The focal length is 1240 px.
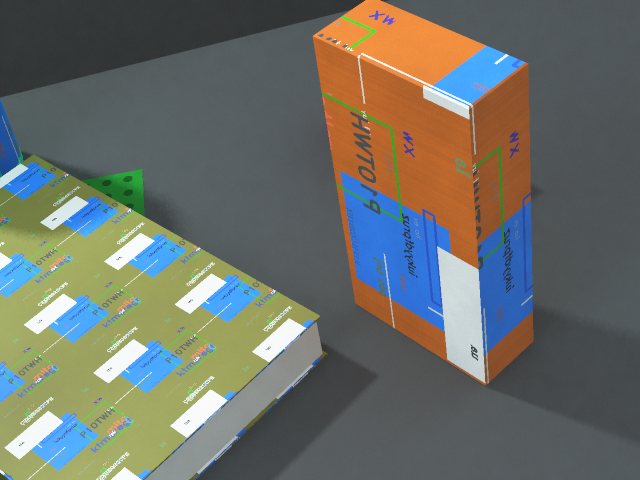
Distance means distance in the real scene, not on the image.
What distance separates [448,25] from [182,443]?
38.1cm

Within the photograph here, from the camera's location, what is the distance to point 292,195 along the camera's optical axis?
2.349 ft

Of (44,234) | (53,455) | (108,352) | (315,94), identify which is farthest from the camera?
(315,94)

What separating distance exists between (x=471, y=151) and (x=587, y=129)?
250 millimetres

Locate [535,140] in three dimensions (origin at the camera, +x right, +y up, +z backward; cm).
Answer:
(12.6, 5.8, -72.3)

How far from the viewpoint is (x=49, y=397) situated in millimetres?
588

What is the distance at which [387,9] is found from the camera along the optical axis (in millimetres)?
537

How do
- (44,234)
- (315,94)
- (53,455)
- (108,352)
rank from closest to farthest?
(53,455)
(108,352)
(44,234)
(315,94)

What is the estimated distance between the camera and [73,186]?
0.702 metres

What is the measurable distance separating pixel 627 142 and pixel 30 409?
1.197ft

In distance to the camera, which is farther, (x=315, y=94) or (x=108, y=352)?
(x=315, y=94)

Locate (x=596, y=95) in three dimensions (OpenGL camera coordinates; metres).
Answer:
(0.167, 0.087, -0.746)

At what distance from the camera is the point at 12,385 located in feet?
1.958

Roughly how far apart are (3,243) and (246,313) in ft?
0.504

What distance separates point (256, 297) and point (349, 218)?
6.4cm

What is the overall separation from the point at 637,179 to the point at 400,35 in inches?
8.86

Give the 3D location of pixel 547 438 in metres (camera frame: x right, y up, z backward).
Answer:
(0.105, -0.091, -0.569)

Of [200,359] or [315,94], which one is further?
[315,94]

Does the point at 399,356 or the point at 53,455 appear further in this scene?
the point at 399,356

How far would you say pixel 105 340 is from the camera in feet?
2.003

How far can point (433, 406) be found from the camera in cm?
59.1

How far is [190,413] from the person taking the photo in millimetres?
570

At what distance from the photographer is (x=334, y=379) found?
0.611m
